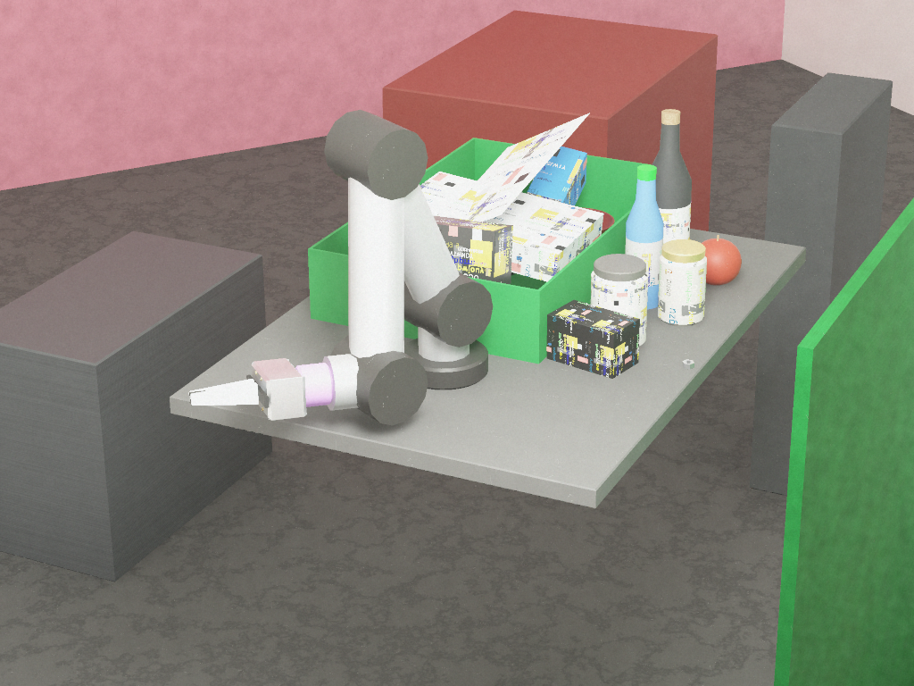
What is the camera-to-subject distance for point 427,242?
2.869 meters

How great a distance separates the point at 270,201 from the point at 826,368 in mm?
3922

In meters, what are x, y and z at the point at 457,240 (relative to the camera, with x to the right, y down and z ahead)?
(0.001, -0.160, 3.144)

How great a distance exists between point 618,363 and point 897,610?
0.699m

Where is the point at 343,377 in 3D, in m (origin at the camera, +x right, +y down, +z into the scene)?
(-0.158, 0.048, 2.786)

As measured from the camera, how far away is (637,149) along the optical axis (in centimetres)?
479.6

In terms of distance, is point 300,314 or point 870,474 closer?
point 870,474

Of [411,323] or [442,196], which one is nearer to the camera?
[411,323]

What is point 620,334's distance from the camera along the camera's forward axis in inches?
117.42

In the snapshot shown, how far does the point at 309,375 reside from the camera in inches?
109.59

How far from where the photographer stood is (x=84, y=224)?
6.112 m

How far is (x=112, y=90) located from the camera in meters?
6.441

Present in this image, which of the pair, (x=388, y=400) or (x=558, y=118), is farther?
(x=558, y=118)

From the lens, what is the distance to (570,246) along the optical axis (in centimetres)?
322.1

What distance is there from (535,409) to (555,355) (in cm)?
16.8

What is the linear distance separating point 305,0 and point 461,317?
3899 mm

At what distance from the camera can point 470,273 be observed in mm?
3145

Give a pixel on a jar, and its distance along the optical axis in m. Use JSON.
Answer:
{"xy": [682, 282], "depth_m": 3.133}

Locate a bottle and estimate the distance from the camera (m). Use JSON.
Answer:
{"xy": [646, 230], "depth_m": 3.175}
